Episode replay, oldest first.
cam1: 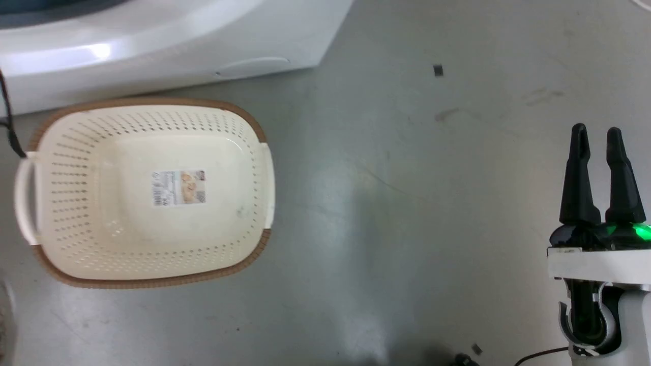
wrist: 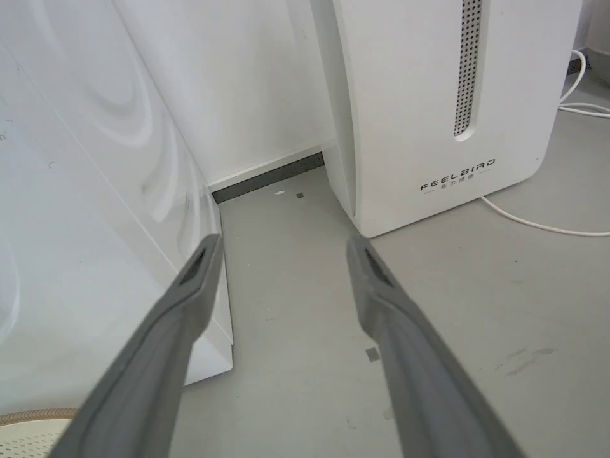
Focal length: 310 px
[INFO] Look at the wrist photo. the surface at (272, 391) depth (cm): 48.4
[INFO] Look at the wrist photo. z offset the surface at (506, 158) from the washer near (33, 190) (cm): 35.8
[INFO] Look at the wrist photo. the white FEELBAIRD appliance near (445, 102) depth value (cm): 47.0
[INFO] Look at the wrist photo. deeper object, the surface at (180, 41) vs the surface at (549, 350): surface at (180, 41)
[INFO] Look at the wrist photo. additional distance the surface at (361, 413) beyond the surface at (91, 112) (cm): 12.5
